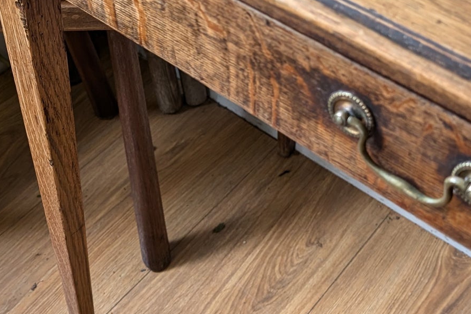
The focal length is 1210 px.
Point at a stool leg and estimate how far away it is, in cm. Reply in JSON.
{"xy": [140, 153], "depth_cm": 148.1}
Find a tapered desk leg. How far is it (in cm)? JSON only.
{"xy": [40, 96], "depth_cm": 121.9}
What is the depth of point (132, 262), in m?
1.629
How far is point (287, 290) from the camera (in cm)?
159.5
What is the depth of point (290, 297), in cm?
158.6
